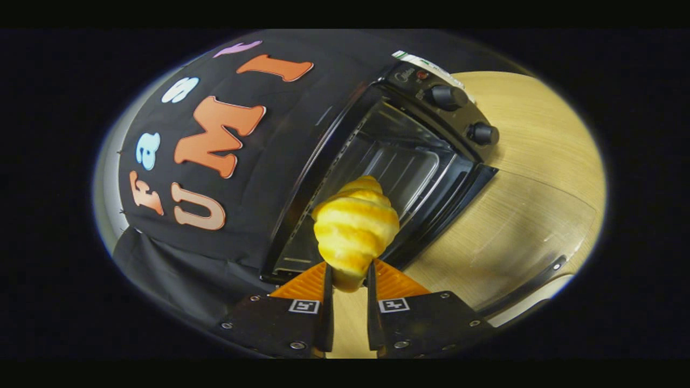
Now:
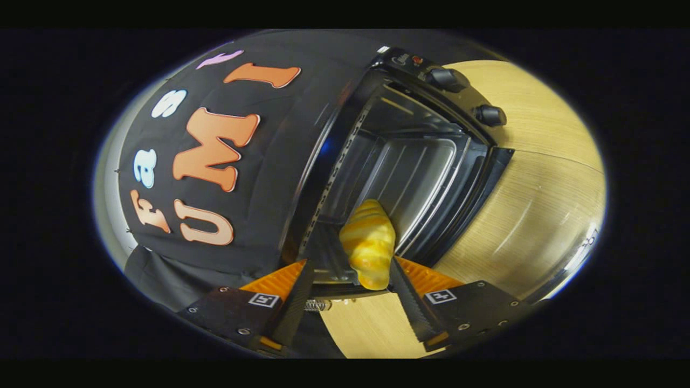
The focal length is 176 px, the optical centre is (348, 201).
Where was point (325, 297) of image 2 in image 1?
hidden
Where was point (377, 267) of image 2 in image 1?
[356, 264]
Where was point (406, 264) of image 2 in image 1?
[381, 266]
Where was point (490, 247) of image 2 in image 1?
[463, 255]
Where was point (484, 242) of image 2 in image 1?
[458, 250]
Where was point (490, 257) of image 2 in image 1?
[462, 265]
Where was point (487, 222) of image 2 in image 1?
[464, 232]
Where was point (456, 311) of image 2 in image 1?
on the gripper
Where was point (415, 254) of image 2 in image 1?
[393, 254]
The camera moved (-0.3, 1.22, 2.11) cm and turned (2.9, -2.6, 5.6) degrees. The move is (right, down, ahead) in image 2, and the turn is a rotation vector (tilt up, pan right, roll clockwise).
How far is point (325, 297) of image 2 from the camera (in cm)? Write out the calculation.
Match in image 1: hidden, so can't triangulate
Depth ~ 21.2 cm
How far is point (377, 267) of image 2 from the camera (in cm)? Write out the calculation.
Match in image 1: (356, 264)
Lens distortion: too large to triangulate
Depth ~ 19.4 cm
